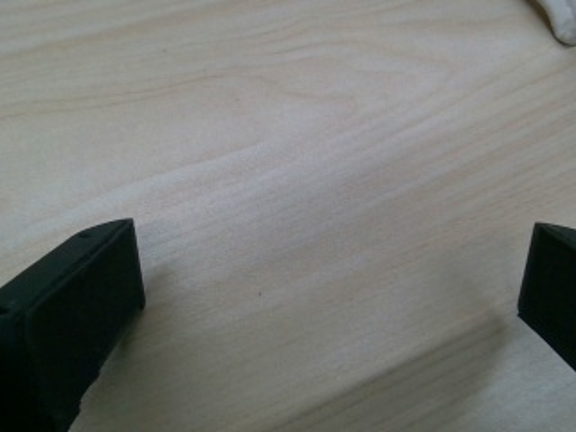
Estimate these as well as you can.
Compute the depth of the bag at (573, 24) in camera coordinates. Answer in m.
Its depth is about 0.138 metres.
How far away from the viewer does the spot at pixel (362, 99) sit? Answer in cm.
It's about 12.6 centimetres away.
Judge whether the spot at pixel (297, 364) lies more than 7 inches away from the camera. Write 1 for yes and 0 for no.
0
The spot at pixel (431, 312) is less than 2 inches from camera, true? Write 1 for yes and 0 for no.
0
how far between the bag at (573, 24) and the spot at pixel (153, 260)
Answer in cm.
Around 16.4 centimetres, point to point.
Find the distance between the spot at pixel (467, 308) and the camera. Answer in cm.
It's 10.2 centimetres away.
